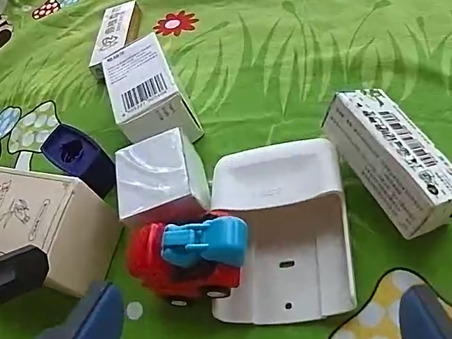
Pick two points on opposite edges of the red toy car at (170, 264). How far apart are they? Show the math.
Physical size ≈ 5.0 cm
Opposite edges: (129, 240), (224, 297)
Size in pixels = sqrt((224 - 129)^2 + (297 - 240)^2) = 111 px
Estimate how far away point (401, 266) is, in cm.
18.6
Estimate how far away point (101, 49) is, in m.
0.309
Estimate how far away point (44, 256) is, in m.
0.168
